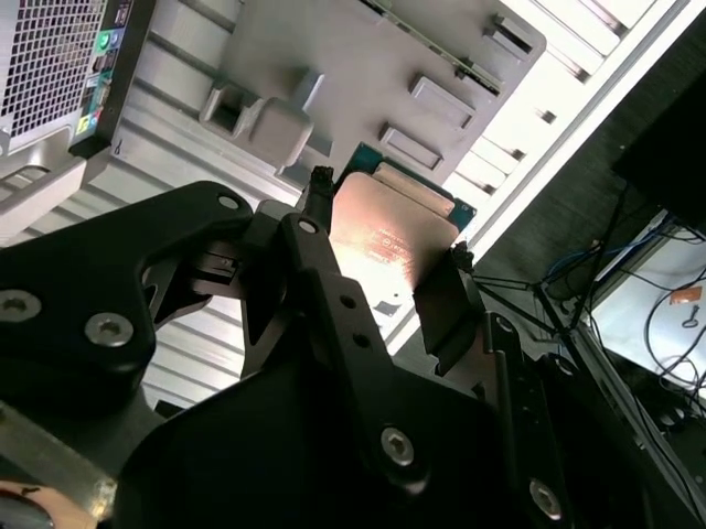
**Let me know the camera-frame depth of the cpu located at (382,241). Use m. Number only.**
0.145

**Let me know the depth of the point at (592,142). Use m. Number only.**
1.228

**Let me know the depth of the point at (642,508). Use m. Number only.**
0.080

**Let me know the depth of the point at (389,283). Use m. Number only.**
0.154

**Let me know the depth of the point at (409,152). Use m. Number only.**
0.381

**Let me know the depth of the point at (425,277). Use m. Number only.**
0.152

